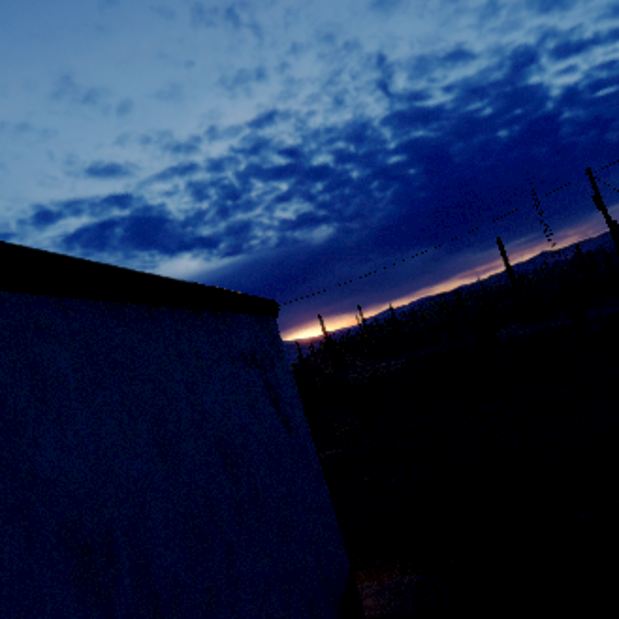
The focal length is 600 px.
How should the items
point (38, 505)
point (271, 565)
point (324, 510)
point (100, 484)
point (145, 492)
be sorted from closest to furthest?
1. point (38, 505)
2. point (100, 484)
3. point (145, 492)
4. point (271, 565)
5. point (324, 510)

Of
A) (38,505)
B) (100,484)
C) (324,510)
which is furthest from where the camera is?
(324,510)

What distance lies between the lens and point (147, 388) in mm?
4663

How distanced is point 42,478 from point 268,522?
11.7 ft

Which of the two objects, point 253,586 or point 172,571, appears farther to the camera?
point 253,586

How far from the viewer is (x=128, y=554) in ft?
12.4

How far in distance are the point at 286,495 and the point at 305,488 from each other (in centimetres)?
100

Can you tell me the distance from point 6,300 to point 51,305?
411 millimetres

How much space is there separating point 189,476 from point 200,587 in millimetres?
800

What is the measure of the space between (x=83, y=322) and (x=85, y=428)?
2.38ft

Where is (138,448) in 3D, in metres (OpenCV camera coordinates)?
(-1.19, 0.95, 4.25)

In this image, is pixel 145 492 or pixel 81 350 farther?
pixel 145 492

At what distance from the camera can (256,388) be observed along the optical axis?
7.51 meters

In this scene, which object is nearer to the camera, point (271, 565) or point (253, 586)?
point (253, 586)

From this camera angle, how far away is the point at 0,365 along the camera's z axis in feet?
10.3

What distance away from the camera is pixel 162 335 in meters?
5.23

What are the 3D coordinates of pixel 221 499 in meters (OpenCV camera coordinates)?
(-0.78, 1.64, 5.38)

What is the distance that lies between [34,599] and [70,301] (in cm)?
176

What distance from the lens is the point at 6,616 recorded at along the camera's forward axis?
273 centimetres

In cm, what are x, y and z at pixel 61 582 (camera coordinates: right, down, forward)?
(-124, 135, 312)

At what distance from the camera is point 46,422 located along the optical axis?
3.37 meters

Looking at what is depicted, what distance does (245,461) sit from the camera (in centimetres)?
629

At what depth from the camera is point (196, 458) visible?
16.9 ft
